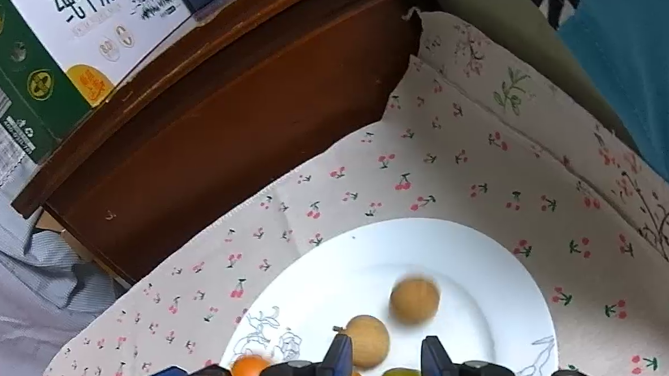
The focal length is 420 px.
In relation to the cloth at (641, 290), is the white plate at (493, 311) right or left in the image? left
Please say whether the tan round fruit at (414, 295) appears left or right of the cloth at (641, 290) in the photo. left
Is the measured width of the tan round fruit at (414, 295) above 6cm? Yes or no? no
